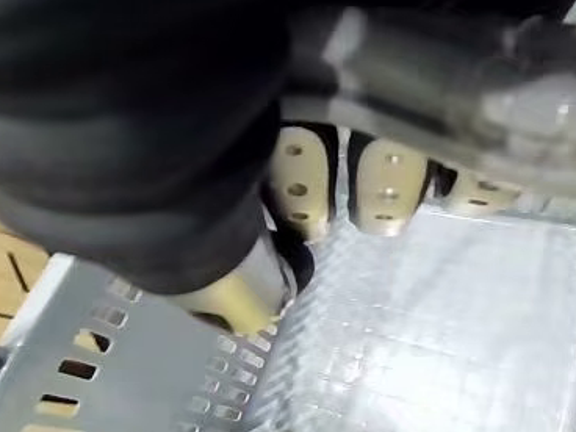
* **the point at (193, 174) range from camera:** 0.061 meters
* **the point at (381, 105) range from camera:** 0.063 meters
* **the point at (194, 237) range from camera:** 0.068 meters
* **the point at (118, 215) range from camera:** 0.063 meters
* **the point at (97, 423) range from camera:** 0.235 meters
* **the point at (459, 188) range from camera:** 0.095 meters
